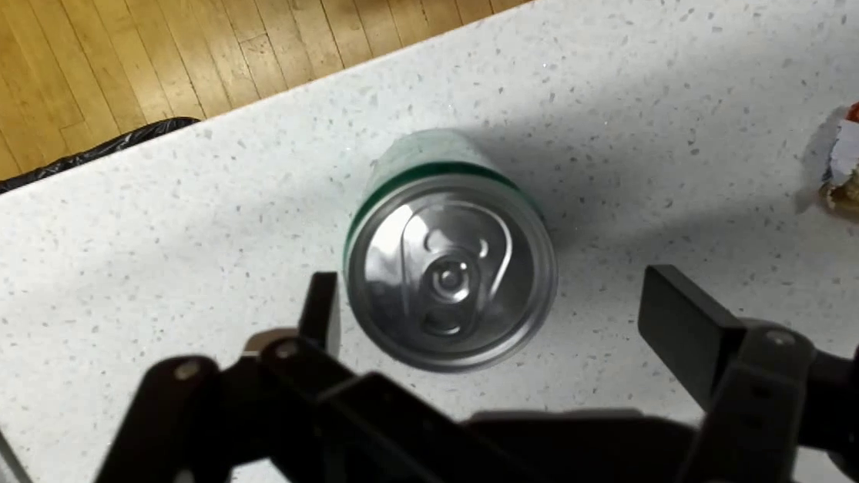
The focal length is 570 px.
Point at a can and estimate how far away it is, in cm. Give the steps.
Pixel: (450, 269)
Edge pixels: (369, 336), (515, 185)
Size in the image = sqrt((515 - 369)**2 + (336 - 185)**2) = 210 px
Real size ~ 5.7 cm
Distance = focal length * real size / size in the image = 570 * 5.7 / 210 = 15.5 cm
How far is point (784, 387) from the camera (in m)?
0.09
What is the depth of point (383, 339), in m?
0.16
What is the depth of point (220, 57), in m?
1.09
